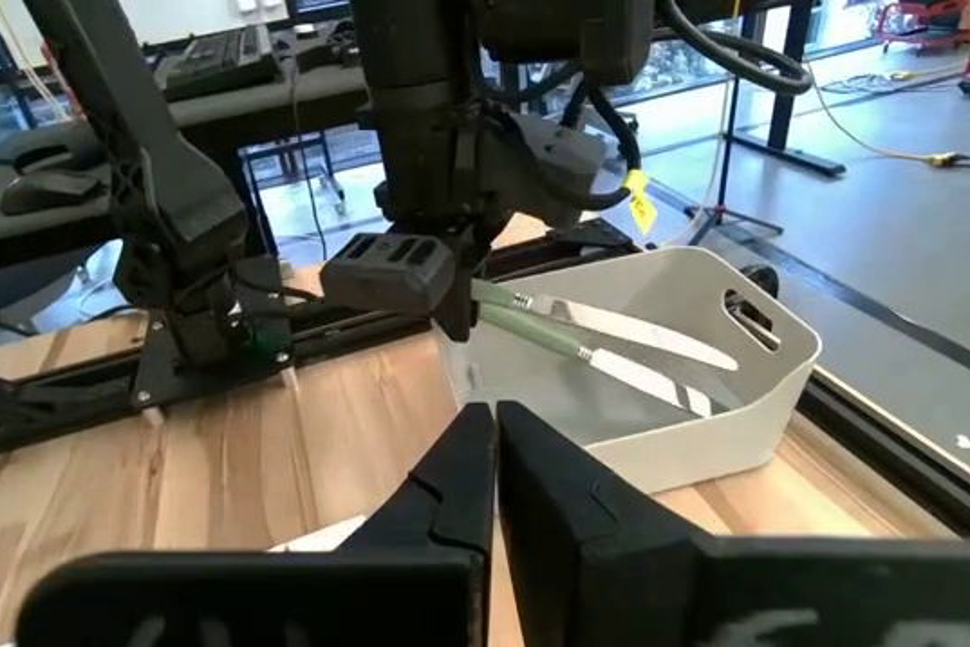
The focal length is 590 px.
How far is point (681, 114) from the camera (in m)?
3.559
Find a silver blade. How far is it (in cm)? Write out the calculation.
Location: (620, 326)
Opposite edges: (517, 296), (733, 358)
Size in pixels = sqrt((733 - 517)**2 + (358 - 296)**2) = 225 px
True size ~ 14.3 cm
Depth = focal length * true size / size in pixels = 590 * 14.3 / 225 = 37.5 cm
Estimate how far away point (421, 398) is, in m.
0.436
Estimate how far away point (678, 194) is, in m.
2.689
